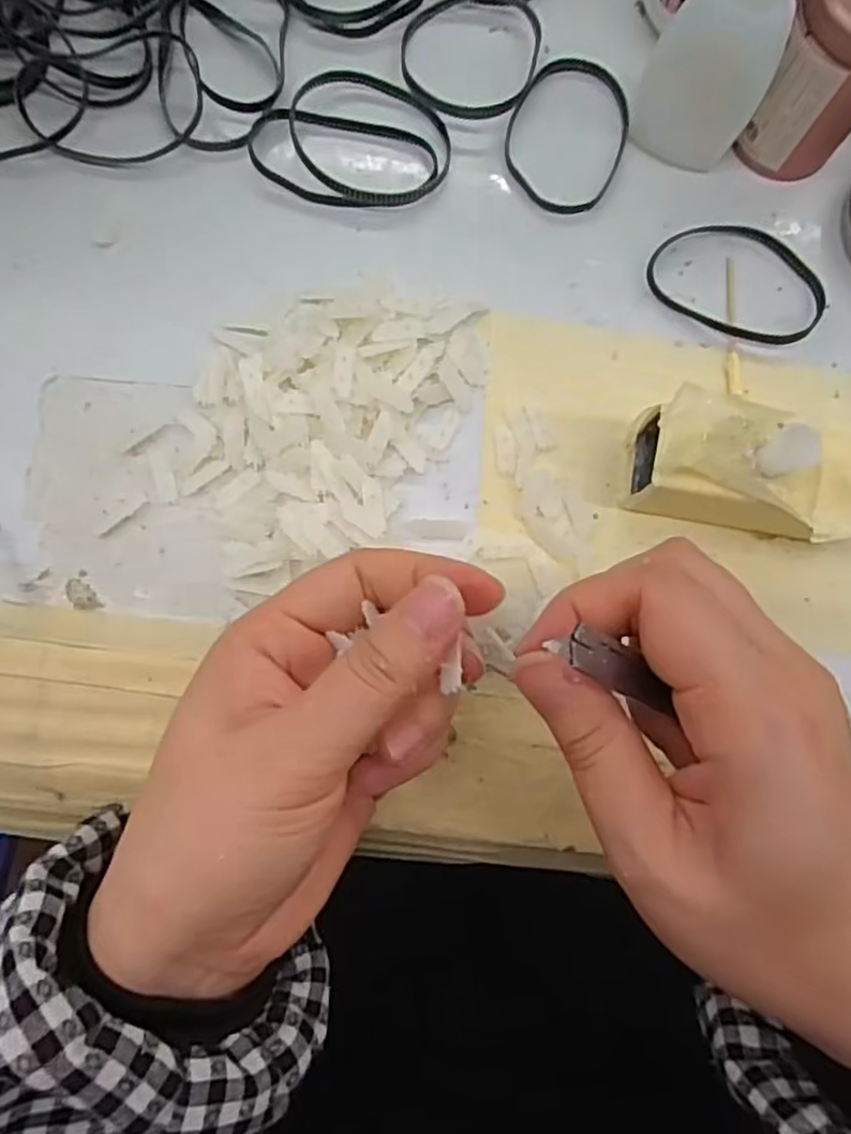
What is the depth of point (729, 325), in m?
0.277
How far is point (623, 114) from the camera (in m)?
0.285
